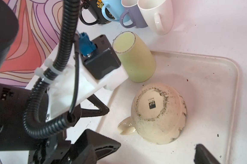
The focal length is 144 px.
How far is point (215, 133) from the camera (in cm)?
25.8
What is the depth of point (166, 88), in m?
0.244
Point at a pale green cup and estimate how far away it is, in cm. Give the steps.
Location: (136, 58)
Edge pixels: (122, 32), (147, 79)
Size in the image = √((147 − 122)² + (79 − 32)²) = 53 px
True size ≈ 12.2 cm
Distance = focal length × true size / size in the image = 144 × 12.2 / 53 = 33.1 cm
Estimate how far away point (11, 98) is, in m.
0.134
